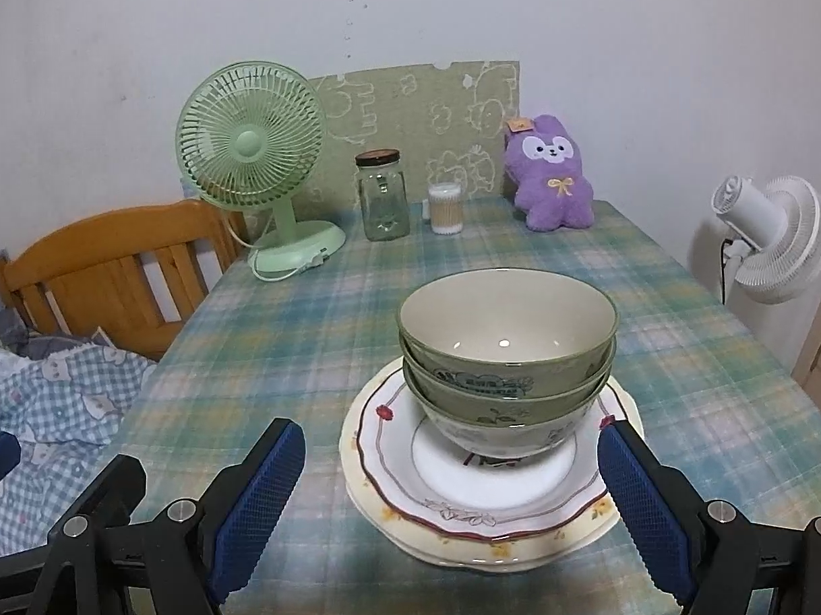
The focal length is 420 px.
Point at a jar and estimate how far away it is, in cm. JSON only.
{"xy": [379, 180], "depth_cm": 60.5}
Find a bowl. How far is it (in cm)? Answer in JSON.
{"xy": [507, 332], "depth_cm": 26.8}
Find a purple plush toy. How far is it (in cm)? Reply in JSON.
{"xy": [544, 168], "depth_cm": 63.4}
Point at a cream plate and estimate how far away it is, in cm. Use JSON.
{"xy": [537, 527], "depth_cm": 19.0}
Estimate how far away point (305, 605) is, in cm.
19.8
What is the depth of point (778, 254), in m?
0.617
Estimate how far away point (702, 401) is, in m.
0.316
